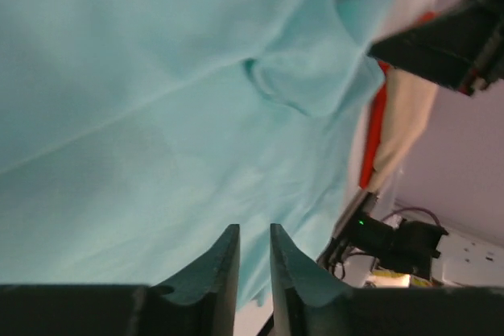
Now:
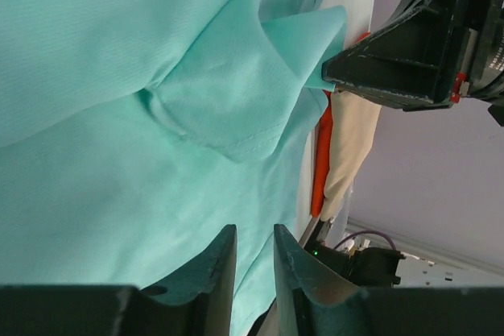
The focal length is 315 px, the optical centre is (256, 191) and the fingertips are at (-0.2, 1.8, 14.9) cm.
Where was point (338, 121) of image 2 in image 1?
[392, 96]
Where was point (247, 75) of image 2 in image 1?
[322, 48]
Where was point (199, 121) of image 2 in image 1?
[284, 83]
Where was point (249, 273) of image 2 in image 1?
[302, 223]
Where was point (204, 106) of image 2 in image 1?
[289, 72]
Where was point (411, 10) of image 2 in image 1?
[462, 4]
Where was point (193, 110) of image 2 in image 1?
[281, 75]
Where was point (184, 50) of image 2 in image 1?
[280, 31]
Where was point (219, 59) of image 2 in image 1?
[303, 37]
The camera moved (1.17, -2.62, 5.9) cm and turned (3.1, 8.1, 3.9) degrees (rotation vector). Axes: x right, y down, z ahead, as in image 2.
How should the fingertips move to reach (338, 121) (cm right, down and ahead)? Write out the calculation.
In image 1: (392, 96)
Lens distortion: small
Corrected for the turn = (392, 96) rotated by (-3.1, -8.1, -3.9) degrees = (335, 111)
Shift in y = 111 - 121 = -10 px
Pixels from centre = 111 - 191 = -80 px
Depth = (focal length · move down - pixels from centre · move ahead) / shift = (315 · (-2.62) - (-80) · 5.9) / (-10) = (-825.3 - (-472)) / (-10) = -353.3 / (-10) = 35.3 cm
Right of the camera = (x - centre x) · depth / focal length = (338 - 256) · 35.3 / 315 = 9.2 cm
Down from the camera = (y - centre y) · depth / focal length = (121 - 191) · 35.3 / 315 = -7.8 cm
From the fingertips = (right, down, depth) - fingertips = (9.2, -7.8, 35.3) - (-0.2, 1.8, 14.9) = (9.4, -9.6, 20.4) cm
Is that point where the fingertips would close? no
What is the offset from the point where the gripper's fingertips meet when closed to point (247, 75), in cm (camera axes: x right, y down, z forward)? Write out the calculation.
In image 1: (322, 48)
Lens distortion: small
Corrected for the turn = (322, 48) rotated by (-3.1, -8.1, -3.9) degrees = (267, 68)
Shift in x = 267 - 247 = 20 px
Pixels from centre = 267 - 256 = 11 px
Depth = (focal length · move right - pixels from centre · move ahead) / shift = (315 · 1.17 - 11 · 5.9) / 20 = (368.55 - 64.9) / 20 = 303.65 / 20 = 15.2 cm
Right of the camera = (x - centre x) · depth / focal length = (247 - 256) · 15.2 / 315 = -0.4 cm
Down from the camera = (y - centre y) · depth / focal length = (75 - 191) · 15.2 / 315 = -5.6 cm
From the fingertips = (right, down, depth) - fingertips = (-0.4, -5.6, 15.2) - (-0.2, 1.8, 14.9) = (-0.2, -7.4, 0.3) cm
Is that point where the fingertips would close? no
